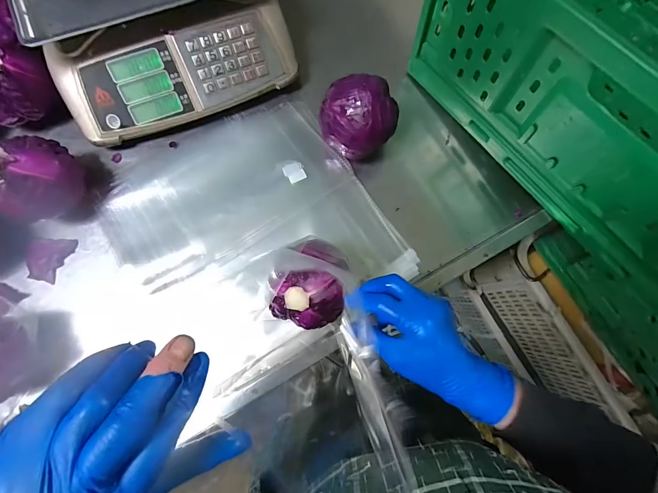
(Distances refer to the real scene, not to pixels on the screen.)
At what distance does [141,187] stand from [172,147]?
3.11 inches

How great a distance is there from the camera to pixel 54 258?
473mm

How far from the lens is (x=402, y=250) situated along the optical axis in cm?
49.7

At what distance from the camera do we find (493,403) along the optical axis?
0.287 meters

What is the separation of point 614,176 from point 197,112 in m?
0.557

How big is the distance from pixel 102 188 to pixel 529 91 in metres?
0.611

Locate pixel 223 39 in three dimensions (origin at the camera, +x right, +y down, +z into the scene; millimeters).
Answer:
(-155, -305, 479)

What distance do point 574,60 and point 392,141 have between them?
1.342 ft

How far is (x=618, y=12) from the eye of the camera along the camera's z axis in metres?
0.569

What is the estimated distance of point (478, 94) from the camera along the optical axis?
0.457 meters

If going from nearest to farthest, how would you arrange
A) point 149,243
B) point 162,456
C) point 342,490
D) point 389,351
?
1. point 162,456
2. point 342,490
3. point 389,351
4. point 149,243

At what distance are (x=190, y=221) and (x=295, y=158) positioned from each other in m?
0.183

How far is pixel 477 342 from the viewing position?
1205mm

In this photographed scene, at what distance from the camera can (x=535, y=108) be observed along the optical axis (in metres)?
0.406

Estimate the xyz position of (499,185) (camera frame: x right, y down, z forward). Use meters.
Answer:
(0.281, -0.100, 0.535)

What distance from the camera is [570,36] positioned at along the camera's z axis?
0.325m

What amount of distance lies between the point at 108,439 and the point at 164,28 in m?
0.518

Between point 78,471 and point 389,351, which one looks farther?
point 389,351

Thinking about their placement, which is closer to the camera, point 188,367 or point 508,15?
point 188,367

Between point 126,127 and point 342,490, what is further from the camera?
point 126,127

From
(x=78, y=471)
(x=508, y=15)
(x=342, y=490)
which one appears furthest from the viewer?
(x=508, y=15)

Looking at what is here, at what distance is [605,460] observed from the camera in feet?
0.883

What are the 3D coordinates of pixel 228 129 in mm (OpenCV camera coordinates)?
(-162, -188, 523)
